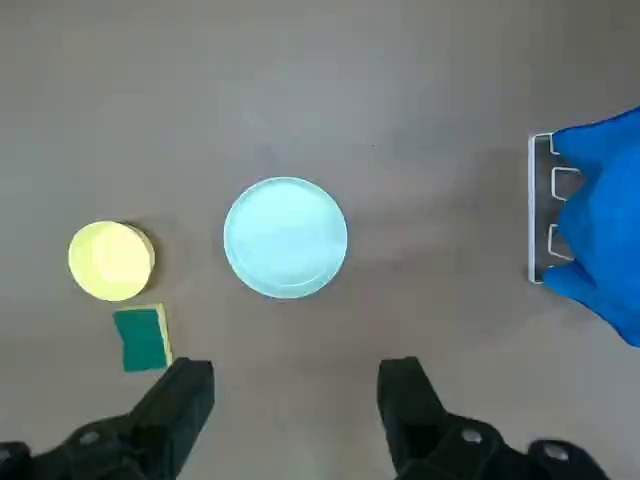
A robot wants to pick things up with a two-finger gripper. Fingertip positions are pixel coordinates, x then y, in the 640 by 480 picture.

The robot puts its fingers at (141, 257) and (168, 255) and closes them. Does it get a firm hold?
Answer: Yes

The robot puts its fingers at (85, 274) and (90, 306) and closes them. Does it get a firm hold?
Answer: No

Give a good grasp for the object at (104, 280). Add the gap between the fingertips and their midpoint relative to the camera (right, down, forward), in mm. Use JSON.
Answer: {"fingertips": [[77, 284], [108, 263]], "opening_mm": 62, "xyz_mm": [-352, 46, 587]}

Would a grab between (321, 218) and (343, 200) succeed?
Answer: Yes

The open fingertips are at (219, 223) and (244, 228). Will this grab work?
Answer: Yes

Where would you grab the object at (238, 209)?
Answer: [[322, 254], [346, 265]]

